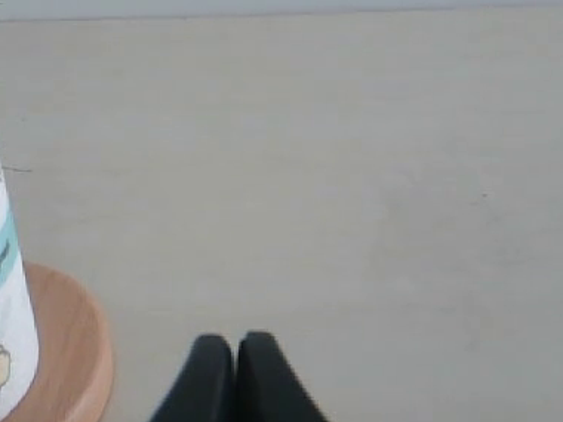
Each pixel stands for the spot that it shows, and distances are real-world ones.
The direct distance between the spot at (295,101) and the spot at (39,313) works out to 274 mm.
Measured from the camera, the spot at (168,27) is 652 mm away.
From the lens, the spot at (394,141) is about 502 mm away.
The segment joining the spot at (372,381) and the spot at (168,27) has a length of 423 mm.
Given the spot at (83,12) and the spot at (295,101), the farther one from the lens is the spot at (83,12).
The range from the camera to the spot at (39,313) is 339 mm.
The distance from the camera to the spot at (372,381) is 337 mm.
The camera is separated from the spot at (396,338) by 358 mm.
